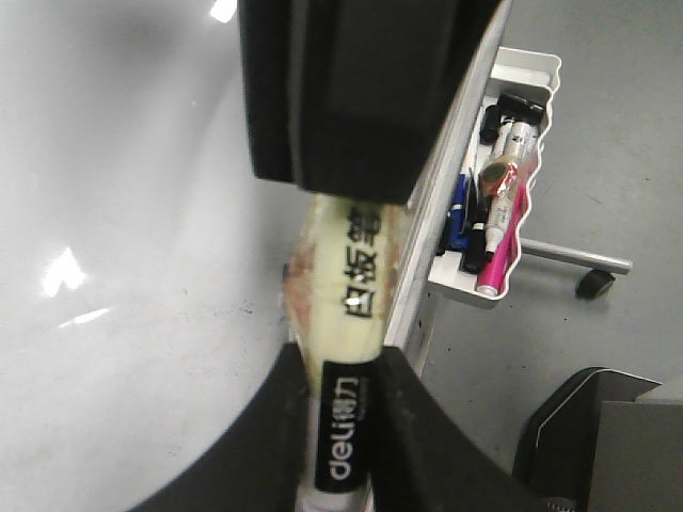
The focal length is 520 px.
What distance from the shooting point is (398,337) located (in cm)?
21.9

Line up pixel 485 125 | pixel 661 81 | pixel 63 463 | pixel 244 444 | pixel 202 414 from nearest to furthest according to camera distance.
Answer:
pixel 244 444 < pixel 63 463 < pixel 202 414 < pixel 485 125 < pixel 661 81

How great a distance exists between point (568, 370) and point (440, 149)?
2.938 ft

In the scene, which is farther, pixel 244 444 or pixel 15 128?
pixel 15 128

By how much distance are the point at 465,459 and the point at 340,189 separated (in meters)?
0.044

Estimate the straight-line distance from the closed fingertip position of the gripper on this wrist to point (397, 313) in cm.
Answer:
10.8

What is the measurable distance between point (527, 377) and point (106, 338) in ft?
3.212

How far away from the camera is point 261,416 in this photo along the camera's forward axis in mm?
83

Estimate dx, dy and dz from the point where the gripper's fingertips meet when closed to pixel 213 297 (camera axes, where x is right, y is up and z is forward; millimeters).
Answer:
(-43, 12, 62)

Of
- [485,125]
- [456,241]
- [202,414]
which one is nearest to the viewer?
[202,414]

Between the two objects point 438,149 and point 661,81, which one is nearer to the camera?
point 438,149

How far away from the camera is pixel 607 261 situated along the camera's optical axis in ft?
3.403

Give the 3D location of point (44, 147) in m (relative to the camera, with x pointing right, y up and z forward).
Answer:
(-0.086, 0.025, 0.154)

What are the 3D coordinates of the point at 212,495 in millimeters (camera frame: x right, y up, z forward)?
(-15, -31, 63)

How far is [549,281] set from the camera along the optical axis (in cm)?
108.9

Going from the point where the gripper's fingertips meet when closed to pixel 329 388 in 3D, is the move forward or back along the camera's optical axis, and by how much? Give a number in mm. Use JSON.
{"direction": "back", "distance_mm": 20}

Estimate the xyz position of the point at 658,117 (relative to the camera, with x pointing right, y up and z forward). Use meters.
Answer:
(0.737, 0.272, 1.237)

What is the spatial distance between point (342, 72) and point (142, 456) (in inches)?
5.44

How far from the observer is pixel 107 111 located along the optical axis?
165 mm

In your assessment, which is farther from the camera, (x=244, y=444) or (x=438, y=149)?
(x=438, y=149)

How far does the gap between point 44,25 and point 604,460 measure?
83.3 cm

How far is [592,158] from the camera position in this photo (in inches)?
47.17

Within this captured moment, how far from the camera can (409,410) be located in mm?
86

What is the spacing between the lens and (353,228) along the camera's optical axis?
95mm

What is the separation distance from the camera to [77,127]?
0.524ft

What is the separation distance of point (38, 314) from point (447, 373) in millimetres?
953

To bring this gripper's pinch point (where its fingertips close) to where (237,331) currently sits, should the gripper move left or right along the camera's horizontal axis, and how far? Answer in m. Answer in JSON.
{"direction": "left", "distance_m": 0.036}
